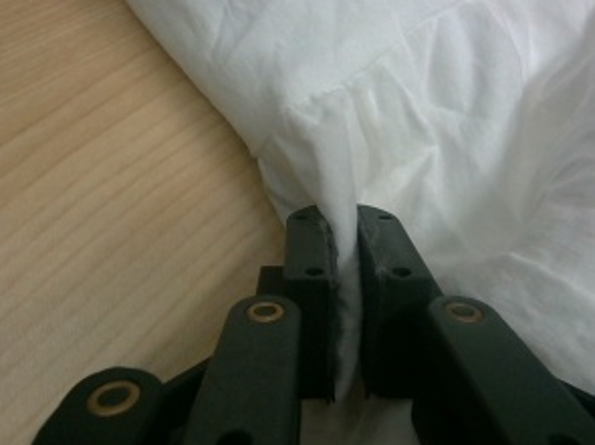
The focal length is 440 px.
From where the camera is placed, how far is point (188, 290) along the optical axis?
0.115 meters

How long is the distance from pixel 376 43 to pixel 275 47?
0.039 meters

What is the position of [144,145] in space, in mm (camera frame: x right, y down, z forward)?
(-45, -23, 130)

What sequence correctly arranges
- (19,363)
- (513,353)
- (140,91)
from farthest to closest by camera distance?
(140,91), (19,363), (513,353)

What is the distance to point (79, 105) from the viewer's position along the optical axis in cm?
13.1

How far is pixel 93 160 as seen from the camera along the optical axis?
0.411 ft

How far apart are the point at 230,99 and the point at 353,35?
0.049 metres

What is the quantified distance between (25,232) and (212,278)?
50 millimetres

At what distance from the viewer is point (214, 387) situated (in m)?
0.056

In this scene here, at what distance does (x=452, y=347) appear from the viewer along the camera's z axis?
64 millimetres

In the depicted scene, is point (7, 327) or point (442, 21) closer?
point (7, 327)

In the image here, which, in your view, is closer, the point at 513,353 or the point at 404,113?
the point at 513,353

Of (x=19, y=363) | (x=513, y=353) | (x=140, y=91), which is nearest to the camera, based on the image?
(x=513, y=353)

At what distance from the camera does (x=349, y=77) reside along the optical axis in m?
0.132

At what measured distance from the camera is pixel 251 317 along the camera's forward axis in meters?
0.070

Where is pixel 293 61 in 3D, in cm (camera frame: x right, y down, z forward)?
(-0.1, -4.5, 12.2)

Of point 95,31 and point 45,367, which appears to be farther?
point 95,31

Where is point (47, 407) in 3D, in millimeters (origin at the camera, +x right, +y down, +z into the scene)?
(-56, 42, 97)

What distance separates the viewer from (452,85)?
15.1 cm

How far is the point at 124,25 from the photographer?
0.144m

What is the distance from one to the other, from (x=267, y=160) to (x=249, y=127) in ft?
0.034

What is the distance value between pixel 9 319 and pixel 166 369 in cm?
3.9

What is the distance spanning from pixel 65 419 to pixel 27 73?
0.384 feet
